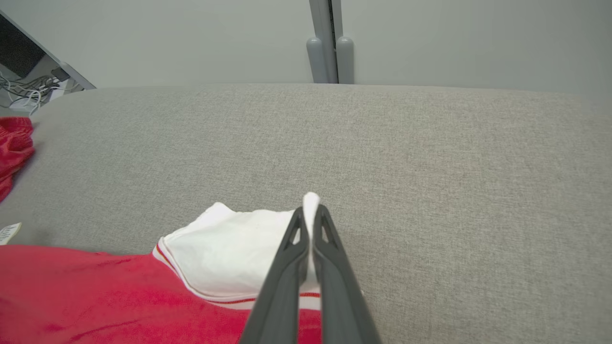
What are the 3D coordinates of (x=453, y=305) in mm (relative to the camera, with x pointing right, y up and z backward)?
(102, -91, -156)

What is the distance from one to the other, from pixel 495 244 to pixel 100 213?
14.74 inches

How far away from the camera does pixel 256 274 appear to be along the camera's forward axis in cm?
11.7

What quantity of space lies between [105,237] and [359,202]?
10.04 inches

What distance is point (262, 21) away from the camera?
547mm

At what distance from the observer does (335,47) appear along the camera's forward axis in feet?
1.82

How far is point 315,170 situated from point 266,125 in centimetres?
9.1

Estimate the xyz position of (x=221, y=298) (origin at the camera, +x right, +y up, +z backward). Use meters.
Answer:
(-0.050, -0.078, -0.142)

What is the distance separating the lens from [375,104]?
0.898ft

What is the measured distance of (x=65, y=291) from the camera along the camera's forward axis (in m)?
0.19

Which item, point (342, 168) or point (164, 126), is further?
point (164, 126)

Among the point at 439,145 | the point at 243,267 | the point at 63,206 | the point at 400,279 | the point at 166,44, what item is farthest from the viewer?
the point at 166,44

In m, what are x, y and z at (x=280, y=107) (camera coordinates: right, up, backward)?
(-0.029, 0.080, -0.296)

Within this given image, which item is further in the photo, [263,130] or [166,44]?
[166,44]

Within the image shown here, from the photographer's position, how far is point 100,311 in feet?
0.57

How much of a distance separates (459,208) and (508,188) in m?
0.05

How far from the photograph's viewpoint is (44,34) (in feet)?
2.42

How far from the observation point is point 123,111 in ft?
1.19

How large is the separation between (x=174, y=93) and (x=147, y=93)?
0.06 metres

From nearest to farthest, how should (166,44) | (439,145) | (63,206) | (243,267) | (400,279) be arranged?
1. (243,267)
2. (400,279)
3. (439,145)
4. (63,206)
5. (166,44)

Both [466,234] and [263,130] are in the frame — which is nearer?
[466,234]

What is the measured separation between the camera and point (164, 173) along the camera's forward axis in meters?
0.27

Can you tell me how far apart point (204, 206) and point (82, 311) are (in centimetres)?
12.1
